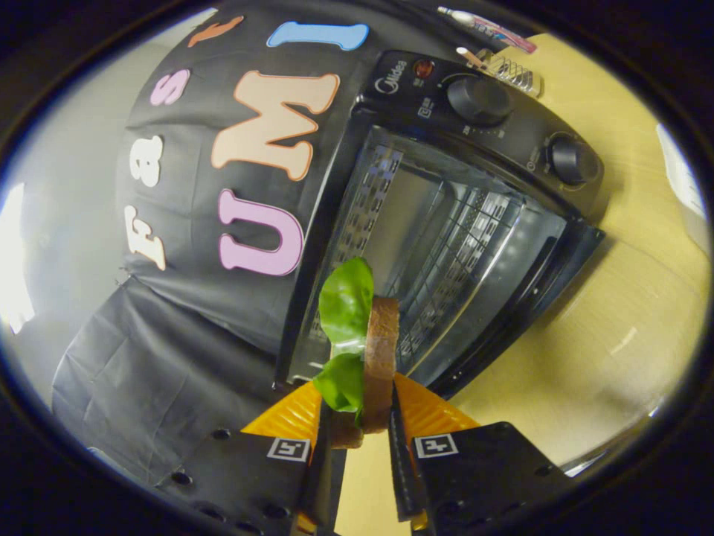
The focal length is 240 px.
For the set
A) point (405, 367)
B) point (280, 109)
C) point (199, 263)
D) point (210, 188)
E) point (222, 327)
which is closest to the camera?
point (405, 367)

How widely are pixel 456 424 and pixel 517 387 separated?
0.494 feet

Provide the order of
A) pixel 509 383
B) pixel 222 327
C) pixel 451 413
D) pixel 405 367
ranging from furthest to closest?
pixel 222 327 > pixel 405 367 > pixel 509 383 > pixel 451 413

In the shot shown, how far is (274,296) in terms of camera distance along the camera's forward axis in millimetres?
843

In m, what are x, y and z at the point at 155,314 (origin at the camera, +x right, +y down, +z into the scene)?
(-0.991, 0.246, 0.869)

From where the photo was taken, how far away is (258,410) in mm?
725

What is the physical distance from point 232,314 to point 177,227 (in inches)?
18.61

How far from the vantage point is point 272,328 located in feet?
3.021

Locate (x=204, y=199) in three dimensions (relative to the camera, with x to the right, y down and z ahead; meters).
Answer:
(-0.497, -0.261, 0.657)

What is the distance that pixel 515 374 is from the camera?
0.174 metres

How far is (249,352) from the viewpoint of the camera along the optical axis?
89.5 cm

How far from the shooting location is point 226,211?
26.56 inches

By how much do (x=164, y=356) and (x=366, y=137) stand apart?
1205 mm

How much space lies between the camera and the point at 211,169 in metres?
0.593

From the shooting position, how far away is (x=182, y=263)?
0.822 m

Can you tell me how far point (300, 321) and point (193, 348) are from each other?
1001 mm

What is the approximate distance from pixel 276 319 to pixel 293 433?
892 mm

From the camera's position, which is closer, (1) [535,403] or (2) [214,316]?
(1) [535,403]

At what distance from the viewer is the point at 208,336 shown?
884 millimetres

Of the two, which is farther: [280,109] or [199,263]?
[199,263]

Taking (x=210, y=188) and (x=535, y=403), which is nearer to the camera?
(x=535, y=403)

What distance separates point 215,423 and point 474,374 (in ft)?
3.275

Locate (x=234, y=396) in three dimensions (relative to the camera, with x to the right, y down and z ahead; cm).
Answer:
(-48.8, 57.3, 74.4)
